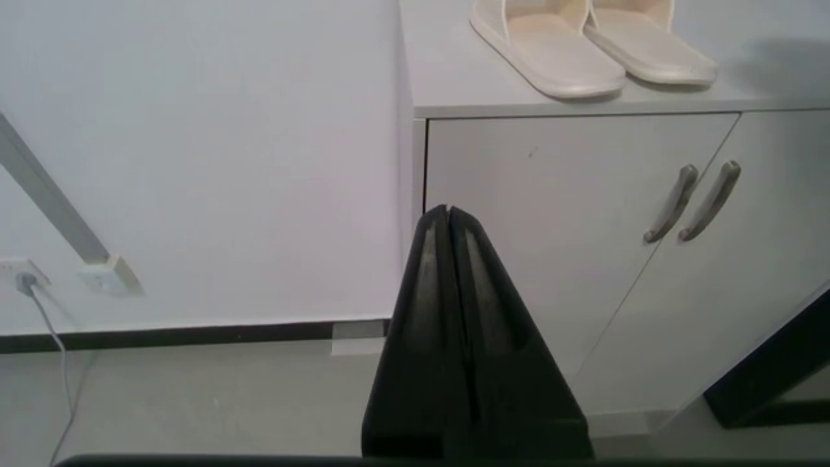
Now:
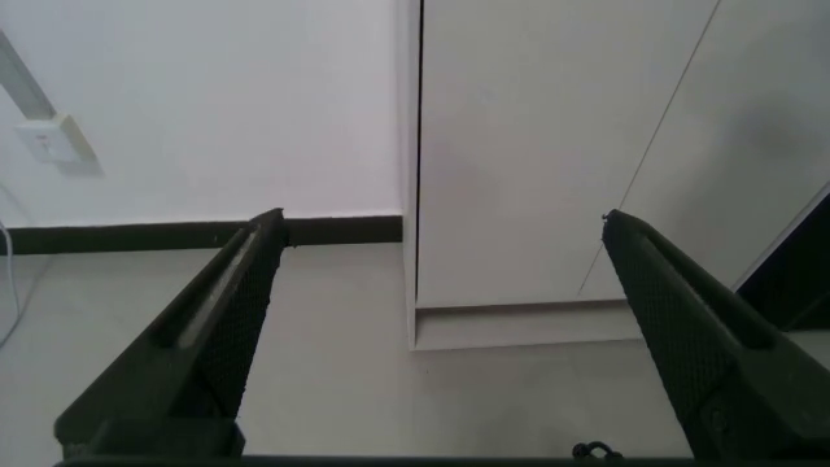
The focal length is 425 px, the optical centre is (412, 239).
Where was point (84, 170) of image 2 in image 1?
[129, 293]
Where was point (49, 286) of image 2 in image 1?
[97, 380]
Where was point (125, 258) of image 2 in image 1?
[160, 353]
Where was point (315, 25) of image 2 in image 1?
[331, 200]
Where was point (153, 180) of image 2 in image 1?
[188, 298]
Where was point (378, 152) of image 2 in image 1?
[381, 277]
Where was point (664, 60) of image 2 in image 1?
[603, 309]
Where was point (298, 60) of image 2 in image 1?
[316, 222]
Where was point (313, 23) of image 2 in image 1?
[329, 199]
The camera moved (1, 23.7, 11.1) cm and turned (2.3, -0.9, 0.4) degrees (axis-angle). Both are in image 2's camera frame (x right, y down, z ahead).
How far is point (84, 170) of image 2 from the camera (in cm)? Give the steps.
In image 1: (129, 293)
Lens distortion: small
Without the rotation = (129, 293) rotated by (-2.3, 0.9, -0.4) degrees = (137, 312)
Shift in y = 312 - 170 = 142 px
Pixels from centre = 312 - 239 = 73 px
Depth = (focal length * move down - pixels from centre * move ahead) / shift = (425 * 23.7 - 73 * 11.1) / 142 = (10072.5 - 810.3) / 142 = 9262.2 / 142 = 65.2 cm
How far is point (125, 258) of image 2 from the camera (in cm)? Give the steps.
In image 1: (160, 353)
Lens distortion: small
Without the rotation = (160, 353) rotated by (-2.3, 0.9, -0.4) degrees = (167, 372)
Shift in y = 372 - 258 = 114 px
Pixels from centre = 372 - 239 = 133 px
Depth = (focal length * move down - pixels from centre * move ahead) / shift = (425 * 23.7 - 133 * 11.1) / 114 = (10072.5 - 1476.3) / 114 = 8596.2 / 114 = 75.4 cm
